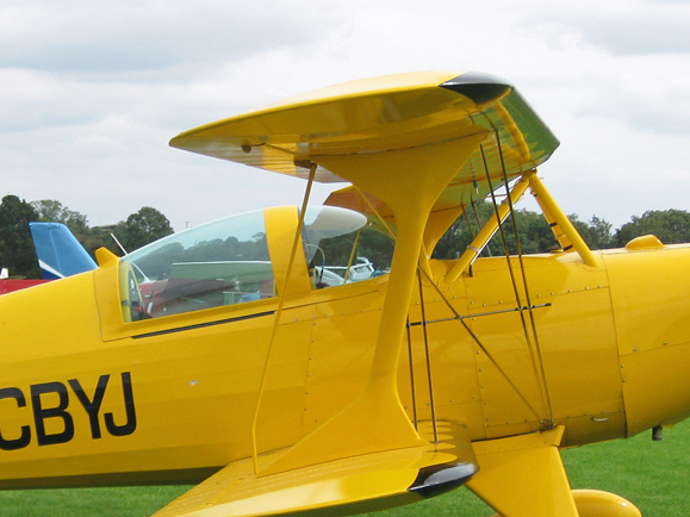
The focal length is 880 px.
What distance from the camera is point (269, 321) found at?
5073 millimetres

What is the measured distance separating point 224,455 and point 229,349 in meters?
0.62

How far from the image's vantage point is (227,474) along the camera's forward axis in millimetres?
4762

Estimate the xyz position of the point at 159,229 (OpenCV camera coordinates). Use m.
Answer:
(-14.40, -2.27, 67.15)

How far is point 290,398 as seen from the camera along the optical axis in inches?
196

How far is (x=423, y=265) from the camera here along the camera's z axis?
501cm

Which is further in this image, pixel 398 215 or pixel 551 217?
pixel 551 217

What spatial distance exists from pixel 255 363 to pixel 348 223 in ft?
3.37

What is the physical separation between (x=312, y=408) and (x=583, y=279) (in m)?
1.69

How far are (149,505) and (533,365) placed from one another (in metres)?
3.78

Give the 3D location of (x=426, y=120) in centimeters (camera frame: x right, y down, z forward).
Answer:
(36, -63, 419)

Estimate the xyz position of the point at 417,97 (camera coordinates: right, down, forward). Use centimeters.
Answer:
(29, -67, 381)

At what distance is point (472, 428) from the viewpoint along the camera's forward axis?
5085 mm

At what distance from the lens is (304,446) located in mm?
4715

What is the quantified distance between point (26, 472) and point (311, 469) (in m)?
1.83

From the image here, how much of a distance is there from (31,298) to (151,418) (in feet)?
3.65

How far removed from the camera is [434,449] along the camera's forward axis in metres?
4.55

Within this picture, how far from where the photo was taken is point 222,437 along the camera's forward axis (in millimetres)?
5024

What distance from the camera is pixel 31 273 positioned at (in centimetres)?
6851
